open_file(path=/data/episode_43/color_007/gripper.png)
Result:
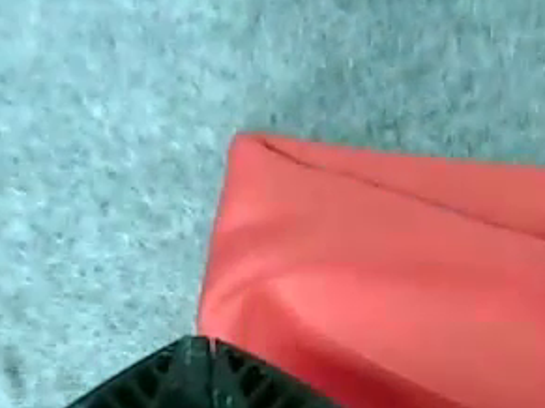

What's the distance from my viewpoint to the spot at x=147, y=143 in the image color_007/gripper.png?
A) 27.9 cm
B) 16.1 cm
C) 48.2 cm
B
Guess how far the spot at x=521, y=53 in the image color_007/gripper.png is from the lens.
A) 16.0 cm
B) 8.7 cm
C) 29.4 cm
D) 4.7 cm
A
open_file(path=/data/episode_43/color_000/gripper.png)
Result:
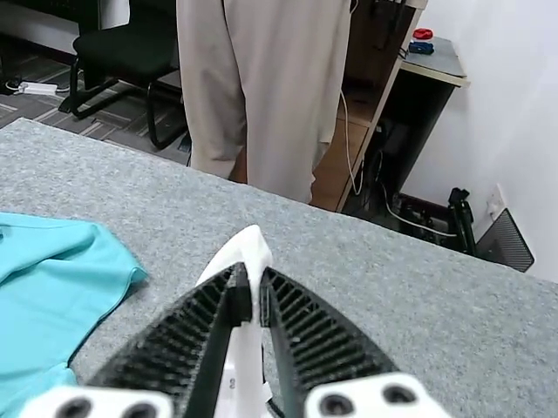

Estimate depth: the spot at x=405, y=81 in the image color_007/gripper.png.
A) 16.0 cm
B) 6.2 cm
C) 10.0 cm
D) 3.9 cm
A
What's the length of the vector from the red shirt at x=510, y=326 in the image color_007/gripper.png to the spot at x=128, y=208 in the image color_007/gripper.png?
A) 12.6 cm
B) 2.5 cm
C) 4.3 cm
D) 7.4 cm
D
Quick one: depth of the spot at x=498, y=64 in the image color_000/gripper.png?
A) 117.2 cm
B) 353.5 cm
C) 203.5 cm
A
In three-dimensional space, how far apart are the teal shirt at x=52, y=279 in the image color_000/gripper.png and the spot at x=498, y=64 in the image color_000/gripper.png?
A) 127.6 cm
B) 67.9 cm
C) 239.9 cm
A
